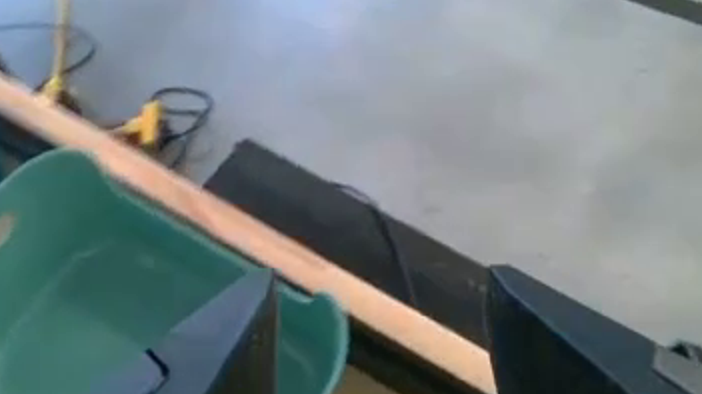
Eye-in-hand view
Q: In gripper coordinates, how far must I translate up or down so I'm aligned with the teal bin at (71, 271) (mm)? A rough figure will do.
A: down: 136 mm
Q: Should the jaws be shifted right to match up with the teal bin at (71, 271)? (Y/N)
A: N
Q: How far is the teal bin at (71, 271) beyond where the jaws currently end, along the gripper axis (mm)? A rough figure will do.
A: 259 mm
